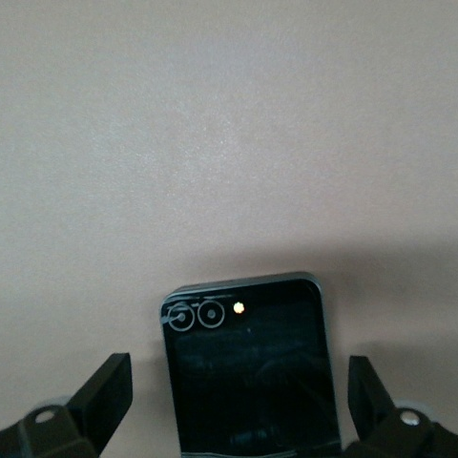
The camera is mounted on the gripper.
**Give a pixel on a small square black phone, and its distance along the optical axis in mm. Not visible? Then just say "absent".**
(246, 372), 158 mm

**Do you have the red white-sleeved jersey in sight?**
No

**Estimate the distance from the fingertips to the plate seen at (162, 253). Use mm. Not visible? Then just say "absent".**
absent

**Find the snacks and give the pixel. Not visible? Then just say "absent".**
absent

